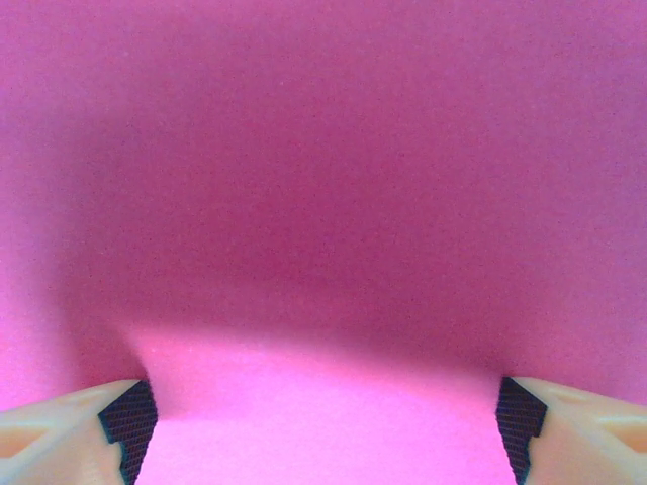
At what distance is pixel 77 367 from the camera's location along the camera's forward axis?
0.089m

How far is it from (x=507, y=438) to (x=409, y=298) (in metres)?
0.041

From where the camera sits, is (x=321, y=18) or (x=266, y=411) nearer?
(x=321, y=18)

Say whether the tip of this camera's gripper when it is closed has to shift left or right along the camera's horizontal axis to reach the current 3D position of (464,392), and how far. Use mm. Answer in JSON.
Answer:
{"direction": "right", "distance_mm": 32}

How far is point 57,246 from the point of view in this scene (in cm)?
7.8

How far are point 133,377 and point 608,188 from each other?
0.107 meters

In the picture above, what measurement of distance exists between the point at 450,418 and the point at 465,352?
0.064 feet

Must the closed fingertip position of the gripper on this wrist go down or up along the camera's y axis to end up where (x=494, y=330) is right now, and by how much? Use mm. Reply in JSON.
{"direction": "up", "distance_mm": 17}

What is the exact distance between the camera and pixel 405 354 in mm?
88

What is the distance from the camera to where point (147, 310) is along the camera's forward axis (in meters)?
0.084

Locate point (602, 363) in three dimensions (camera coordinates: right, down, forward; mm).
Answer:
(64, 27, 90)

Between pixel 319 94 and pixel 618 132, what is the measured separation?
0.054 meters

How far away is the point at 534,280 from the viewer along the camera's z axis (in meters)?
0.082

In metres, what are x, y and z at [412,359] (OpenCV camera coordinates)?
(0.020, 0.025, 0.089)

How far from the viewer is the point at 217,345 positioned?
0.087m

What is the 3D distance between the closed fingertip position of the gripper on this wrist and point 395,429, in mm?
20

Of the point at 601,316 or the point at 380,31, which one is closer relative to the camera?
the point at 380,31

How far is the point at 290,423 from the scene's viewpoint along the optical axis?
96 millimetres

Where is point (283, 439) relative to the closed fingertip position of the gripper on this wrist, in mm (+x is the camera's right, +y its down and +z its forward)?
(-11, 12, 4)

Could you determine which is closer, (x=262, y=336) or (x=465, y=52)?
(x=465, y=52)

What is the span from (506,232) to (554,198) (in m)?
0.011

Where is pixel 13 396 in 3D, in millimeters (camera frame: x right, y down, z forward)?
(-72, 35, 92)

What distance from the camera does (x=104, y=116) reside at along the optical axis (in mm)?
69

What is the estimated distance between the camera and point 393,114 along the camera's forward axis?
69 mm

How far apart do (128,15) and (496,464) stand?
12.6cm
